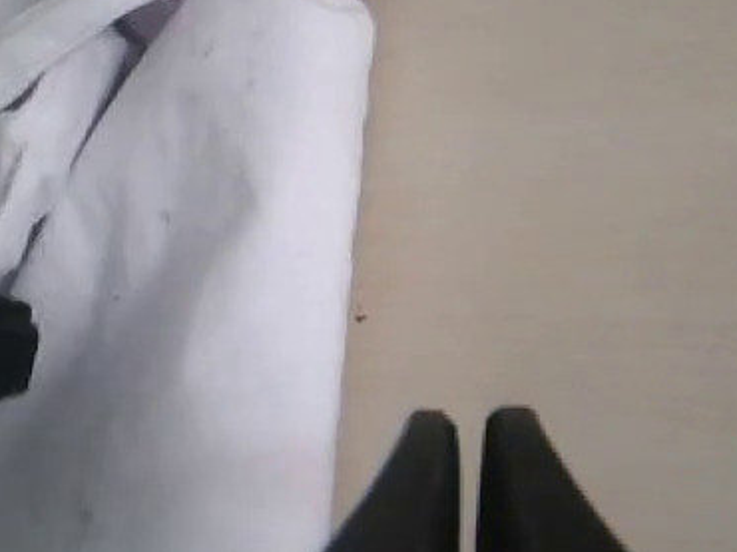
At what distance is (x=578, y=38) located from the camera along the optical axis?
23.6 centimetres

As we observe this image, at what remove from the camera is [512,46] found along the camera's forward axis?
0.816 ft

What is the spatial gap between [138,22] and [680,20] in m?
0.154

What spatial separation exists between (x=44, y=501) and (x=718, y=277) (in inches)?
6.94

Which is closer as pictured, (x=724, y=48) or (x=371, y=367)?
(x=724, y=48)

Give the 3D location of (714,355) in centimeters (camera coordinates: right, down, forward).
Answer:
(7.3, 1.7, 20.3)

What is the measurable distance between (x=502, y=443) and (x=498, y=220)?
0.142 meters

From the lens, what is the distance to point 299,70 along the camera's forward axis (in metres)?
0.247

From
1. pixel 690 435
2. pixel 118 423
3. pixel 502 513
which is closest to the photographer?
pixel 502 513

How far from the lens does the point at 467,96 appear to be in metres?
0.255

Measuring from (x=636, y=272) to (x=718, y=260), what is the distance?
1.9cm

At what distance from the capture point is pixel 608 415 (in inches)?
8.51

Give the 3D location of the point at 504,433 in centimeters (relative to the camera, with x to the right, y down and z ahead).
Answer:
(1.5, 1.7, 10.8)

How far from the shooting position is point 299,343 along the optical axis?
233 millimetres

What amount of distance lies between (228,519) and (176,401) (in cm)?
2.9

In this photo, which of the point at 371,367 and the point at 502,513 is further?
the point at 371,367

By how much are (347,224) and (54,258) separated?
0.087 meters

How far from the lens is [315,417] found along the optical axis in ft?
0.769

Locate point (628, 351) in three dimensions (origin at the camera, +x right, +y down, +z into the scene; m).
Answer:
(0.058, 0.017, 0.215)

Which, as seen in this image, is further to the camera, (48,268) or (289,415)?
(48,268)

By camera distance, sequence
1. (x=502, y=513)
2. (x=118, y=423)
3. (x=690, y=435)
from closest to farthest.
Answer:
(x=502, y=513) → (x=690, y=435) → (x=118, y=423)

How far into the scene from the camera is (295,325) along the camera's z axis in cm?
23.3

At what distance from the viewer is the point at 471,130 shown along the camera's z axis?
0.253m
